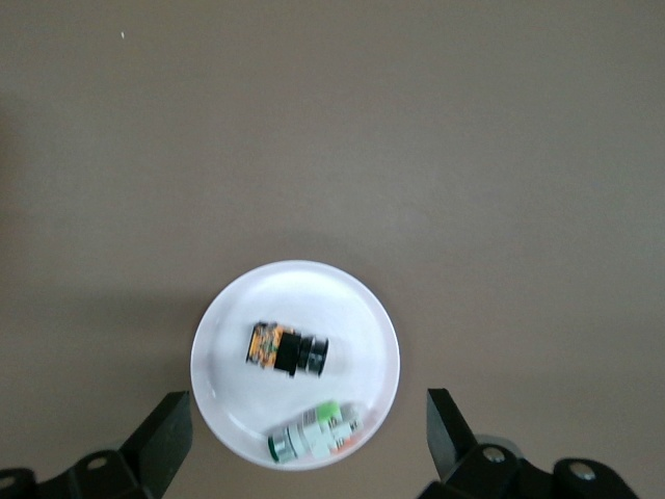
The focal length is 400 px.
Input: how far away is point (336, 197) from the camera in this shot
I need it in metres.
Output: 0.374 m, roughly.
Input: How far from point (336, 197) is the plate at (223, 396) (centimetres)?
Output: Somewhere around 20.8 cm.
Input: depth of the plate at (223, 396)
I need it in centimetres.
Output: 36.2 cm.
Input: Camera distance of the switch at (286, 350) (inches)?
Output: About 13.3 in from the camera.
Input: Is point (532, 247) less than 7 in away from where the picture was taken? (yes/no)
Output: No
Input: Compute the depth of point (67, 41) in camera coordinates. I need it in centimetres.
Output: Point (67, 41) sits about 35.6 cm away.
